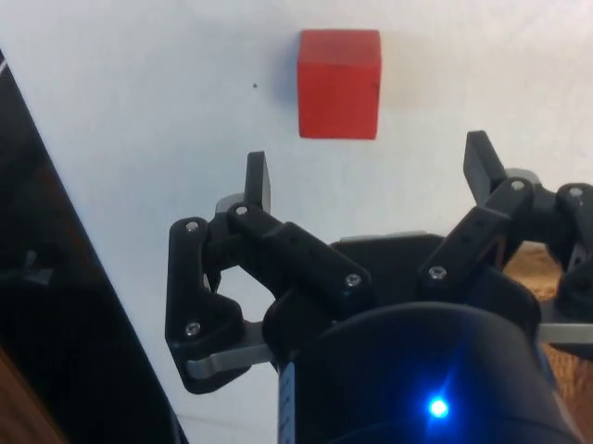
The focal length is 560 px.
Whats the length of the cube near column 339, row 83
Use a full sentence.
The estimate for the length of the cube near column 339, row 83 is 66mm.
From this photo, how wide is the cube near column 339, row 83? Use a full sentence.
The cube near column 339, row 83 is roughly 46mm across.
